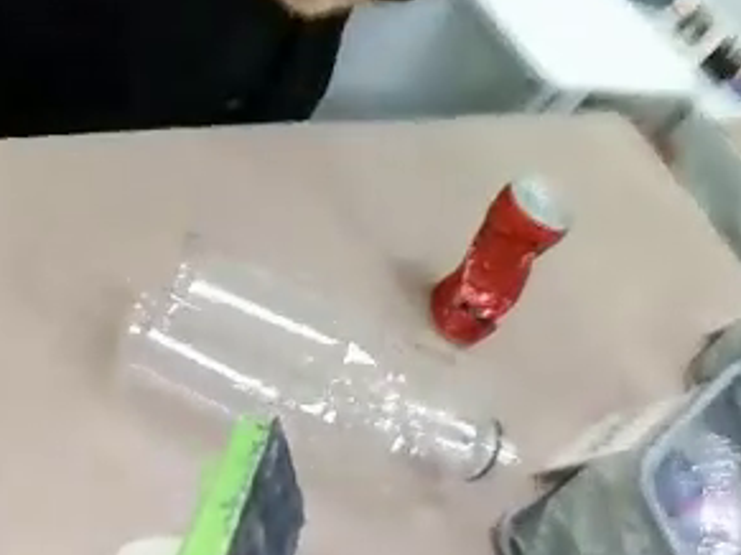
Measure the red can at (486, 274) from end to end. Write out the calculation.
True span ≈ 12.6 cm
Endpoints: (444, 334), (548, 190)
Span in pixels = √((548 − 444)² + (334 − 190)²) = 178 px
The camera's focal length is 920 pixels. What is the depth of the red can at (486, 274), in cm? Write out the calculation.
Depth = focal length × true span / span in pixels = 920 × 12.6 / 178 = 65.1 cm
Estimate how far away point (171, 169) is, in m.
0.59
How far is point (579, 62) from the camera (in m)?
1.29
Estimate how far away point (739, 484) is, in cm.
69.8
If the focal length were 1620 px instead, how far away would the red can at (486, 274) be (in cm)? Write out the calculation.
Depth = focal length × true span / span in pixels = 1620 × 12.6 / 178 = 114.7 cm
